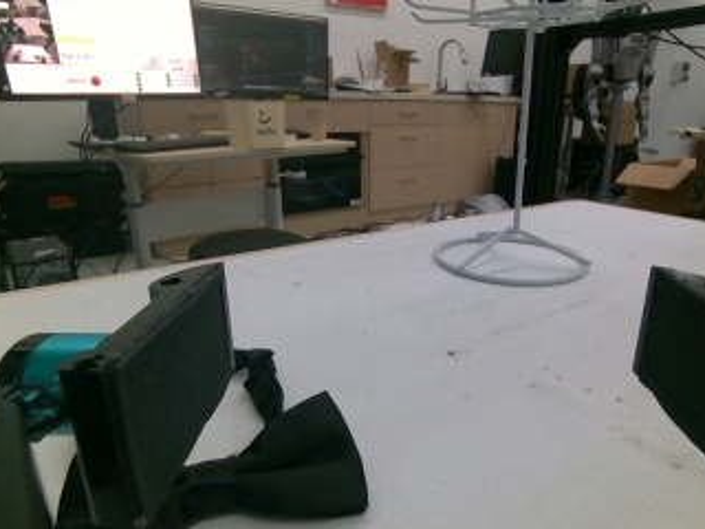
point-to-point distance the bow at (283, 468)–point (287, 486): 0.8 centimetres
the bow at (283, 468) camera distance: 17.3 centimetres
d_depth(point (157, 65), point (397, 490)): 144.0 centimetres
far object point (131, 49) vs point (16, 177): point (16, 177)
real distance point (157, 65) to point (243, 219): 67.3 centimetres
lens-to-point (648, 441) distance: 19.5 centimetres
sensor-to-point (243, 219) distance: 206.8 centimetres
